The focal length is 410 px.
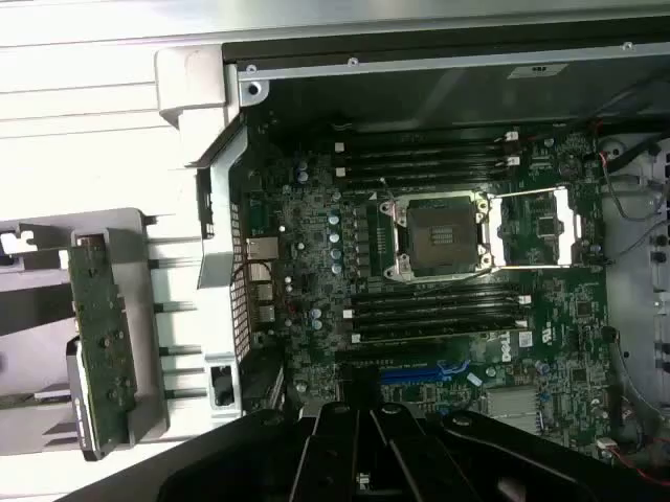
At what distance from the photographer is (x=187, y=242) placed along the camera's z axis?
0.374m

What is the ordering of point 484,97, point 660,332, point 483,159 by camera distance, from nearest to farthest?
point 484,97 < point 483,159 < point 660,332

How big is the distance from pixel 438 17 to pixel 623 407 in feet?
1.266

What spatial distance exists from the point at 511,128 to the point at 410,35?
0.602ft

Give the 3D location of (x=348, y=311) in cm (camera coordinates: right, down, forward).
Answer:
(1.2, 4.5, 33.9)

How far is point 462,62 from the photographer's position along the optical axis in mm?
204

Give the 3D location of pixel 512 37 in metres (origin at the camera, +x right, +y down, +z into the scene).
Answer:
(0.090, -0.110, 0.205)

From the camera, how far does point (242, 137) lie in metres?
0.217

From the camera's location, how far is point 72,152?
36.9 centimetres

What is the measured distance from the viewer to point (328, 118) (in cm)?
31.1

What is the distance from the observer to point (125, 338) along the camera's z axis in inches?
13.59

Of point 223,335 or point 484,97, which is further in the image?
point 484,97

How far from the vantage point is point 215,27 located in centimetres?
36.6

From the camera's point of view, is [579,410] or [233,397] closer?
[233,397]

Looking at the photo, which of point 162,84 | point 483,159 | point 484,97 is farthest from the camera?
point 483,159

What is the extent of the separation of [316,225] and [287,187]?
41mm

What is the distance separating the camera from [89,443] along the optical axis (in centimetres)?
29.5

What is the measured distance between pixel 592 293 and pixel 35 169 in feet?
1.677

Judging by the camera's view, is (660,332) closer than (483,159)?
No

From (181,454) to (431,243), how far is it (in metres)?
0.298

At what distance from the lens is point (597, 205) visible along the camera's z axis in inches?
14.12

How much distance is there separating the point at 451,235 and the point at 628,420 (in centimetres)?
23.2

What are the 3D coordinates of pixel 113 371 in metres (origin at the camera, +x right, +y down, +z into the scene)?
(-0.173, 0.091, 0.322)
